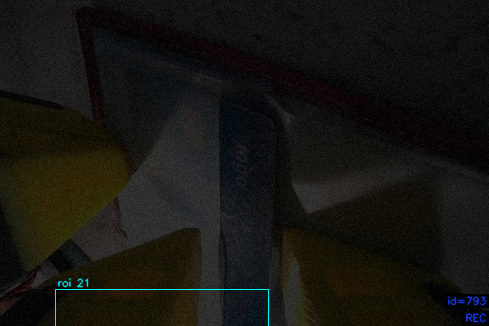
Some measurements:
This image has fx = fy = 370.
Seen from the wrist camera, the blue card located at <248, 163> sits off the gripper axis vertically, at two centimetres up.
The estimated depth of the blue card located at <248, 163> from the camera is nine centimetres.
